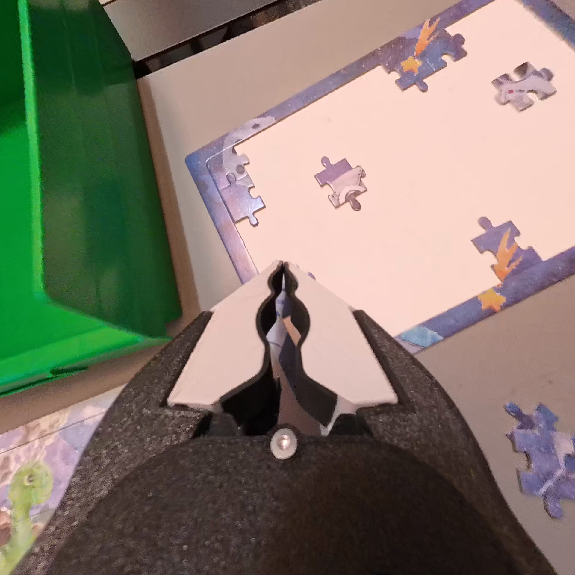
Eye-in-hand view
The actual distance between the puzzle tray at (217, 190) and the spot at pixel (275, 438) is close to 7.4 in.
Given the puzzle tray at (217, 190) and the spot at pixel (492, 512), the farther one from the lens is the puzzle tray at (217, 190).
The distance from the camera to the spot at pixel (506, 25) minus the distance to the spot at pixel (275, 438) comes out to 5.1 in.
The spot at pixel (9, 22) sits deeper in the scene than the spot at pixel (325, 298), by 3.7 in.
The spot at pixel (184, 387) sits 2.6 in from the camera.
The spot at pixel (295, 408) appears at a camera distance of 6.1 in.
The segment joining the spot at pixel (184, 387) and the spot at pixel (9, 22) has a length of 13.3 in.
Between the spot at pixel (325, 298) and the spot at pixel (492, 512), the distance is 2.8 in.
